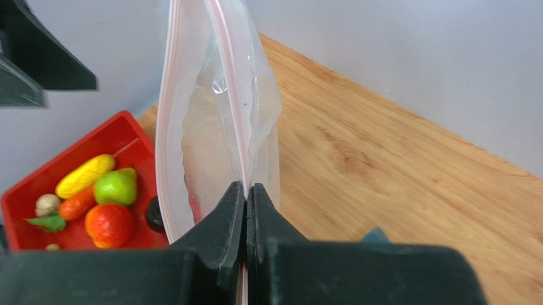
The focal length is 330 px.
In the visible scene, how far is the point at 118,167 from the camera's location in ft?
2.174

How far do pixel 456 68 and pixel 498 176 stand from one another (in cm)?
18.8

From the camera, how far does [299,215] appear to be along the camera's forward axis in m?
0.559

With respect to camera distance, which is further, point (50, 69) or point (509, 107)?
point (509, 107)

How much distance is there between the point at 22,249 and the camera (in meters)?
0.524

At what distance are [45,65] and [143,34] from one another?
491 mm

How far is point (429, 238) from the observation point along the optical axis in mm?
513

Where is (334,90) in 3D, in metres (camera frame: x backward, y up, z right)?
(-0.686, 0.128, 0.126)

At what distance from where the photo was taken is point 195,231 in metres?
0.089

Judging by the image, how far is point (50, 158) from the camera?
2.274ft

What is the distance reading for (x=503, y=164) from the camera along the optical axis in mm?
555

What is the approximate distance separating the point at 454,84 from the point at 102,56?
65.1 centimetres

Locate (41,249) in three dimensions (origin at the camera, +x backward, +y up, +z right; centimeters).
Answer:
(-56.8, -17.8, -42.2)

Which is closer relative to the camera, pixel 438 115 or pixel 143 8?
pixel 438 115

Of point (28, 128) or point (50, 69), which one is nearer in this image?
point (50, 69)

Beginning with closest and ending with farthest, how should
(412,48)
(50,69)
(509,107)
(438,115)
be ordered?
1. (50,69)
2. (509,107)
3. (412,48)
4. (438,115)

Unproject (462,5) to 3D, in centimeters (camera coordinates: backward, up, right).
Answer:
(-43.1, 18.5, 23.9)

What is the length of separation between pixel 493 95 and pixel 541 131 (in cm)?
7.6

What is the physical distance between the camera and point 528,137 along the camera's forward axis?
1.639 feet

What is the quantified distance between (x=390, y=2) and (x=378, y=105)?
0.201m

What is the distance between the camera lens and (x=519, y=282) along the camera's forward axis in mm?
469

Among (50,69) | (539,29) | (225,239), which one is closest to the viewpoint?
(225,239)

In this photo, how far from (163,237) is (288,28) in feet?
1.640
